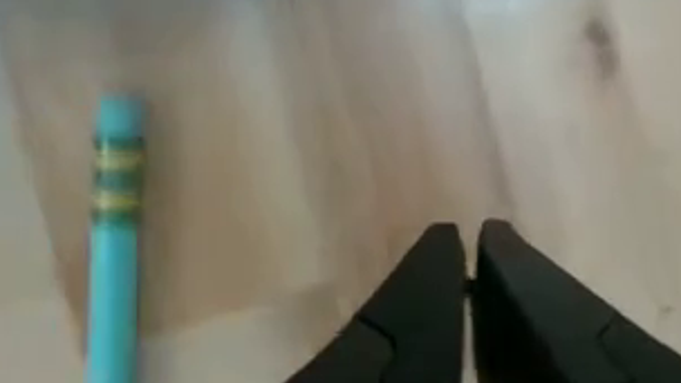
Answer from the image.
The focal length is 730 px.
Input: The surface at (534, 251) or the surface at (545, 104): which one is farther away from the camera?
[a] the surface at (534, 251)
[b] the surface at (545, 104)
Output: b
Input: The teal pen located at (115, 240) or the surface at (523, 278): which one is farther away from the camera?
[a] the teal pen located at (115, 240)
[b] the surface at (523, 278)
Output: a
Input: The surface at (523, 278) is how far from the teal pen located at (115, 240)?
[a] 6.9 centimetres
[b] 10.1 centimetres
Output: a
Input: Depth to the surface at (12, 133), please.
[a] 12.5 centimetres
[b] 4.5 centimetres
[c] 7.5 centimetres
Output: a
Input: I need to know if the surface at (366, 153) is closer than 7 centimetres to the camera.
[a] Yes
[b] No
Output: b
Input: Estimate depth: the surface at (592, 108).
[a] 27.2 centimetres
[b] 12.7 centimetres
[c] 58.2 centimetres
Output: b
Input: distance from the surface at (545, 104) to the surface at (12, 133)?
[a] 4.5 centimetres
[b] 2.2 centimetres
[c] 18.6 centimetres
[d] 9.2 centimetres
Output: d
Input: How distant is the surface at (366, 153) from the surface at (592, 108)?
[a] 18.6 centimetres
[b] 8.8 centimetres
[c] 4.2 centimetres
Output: c
